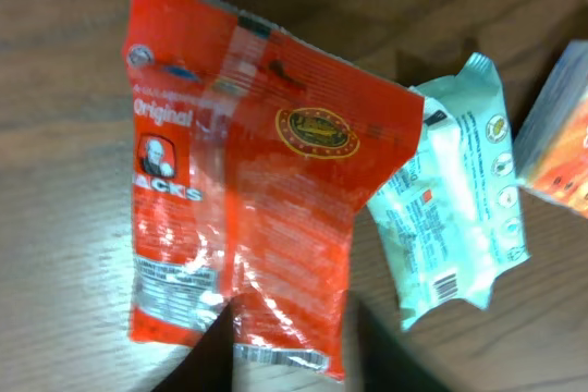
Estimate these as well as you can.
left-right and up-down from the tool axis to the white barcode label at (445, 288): 0.087 m right; 0.055 m down
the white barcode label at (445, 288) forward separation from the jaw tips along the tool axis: 0.083 m
